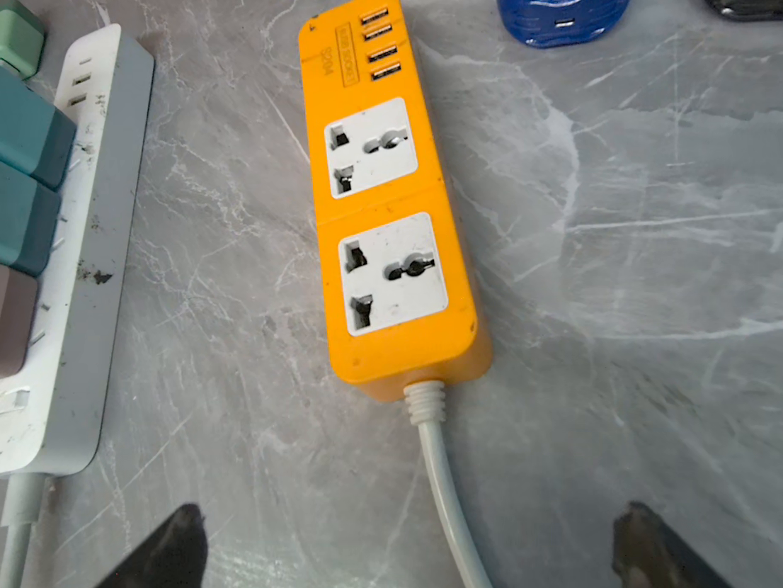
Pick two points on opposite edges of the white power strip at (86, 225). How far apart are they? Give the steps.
Physical span ≈ 21.4 cm
Endpoints: (25, 471), (133, 40)
Span in pixels = √((133 − 25)² + (471 − 40)²) = 444 px
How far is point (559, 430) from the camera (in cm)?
15.3
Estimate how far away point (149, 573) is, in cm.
7.6
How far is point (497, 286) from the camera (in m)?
0.177
